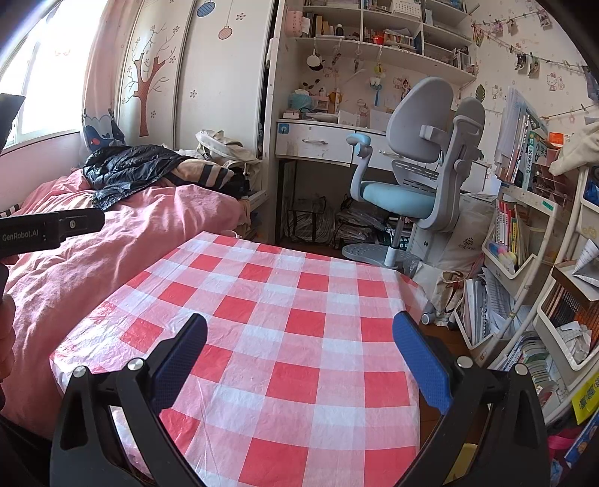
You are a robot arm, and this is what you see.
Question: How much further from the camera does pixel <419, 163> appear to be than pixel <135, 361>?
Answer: 60.5 cm

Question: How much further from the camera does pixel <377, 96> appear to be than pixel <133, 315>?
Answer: 100.8 cm

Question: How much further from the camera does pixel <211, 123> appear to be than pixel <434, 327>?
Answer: 20.3 cm

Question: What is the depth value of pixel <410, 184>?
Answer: 69.7 cm

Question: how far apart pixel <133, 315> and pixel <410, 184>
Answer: 83.0 cm

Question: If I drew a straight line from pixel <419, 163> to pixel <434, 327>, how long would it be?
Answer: 73.3 cm

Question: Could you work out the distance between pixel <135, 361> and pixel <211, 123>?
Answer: 138.2 cm

